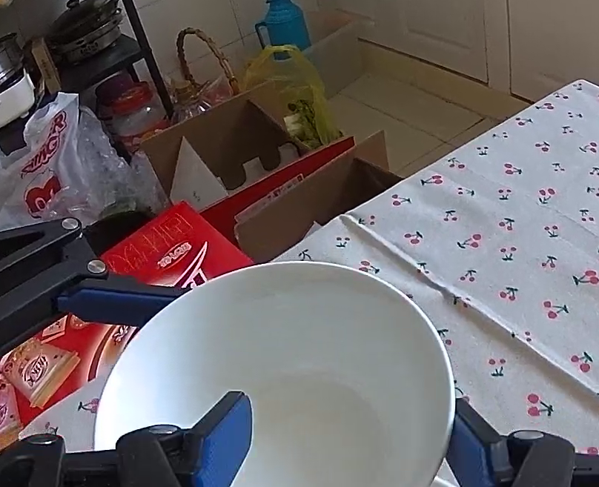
Input: Am I right that the spot at [55, 215] is closer to the camera than the spot at [249, 230], or not? Write 1 for yes and 0 for no.
Output: 0
Input: Camera distance of the spot at [525, 195] in centimeters?
Output: 39.4 centimetres.
Input: Quick one: depth of the spot at [141, 78] in centimeters?
Output: 149.8 centimetres.
Input: How far away does the spot at [470, 276] sit from the point where this was shot in centimeters?
Output: 35.0 centimetres.
Input: i need the depth for the spot at [46, 127]
(Unit: centimeters)
Output: 105.5 centimetres.
Input: What's the range from the camera to the spot at [94, 311] in centimeters?
Output: 18.9 centimetres.
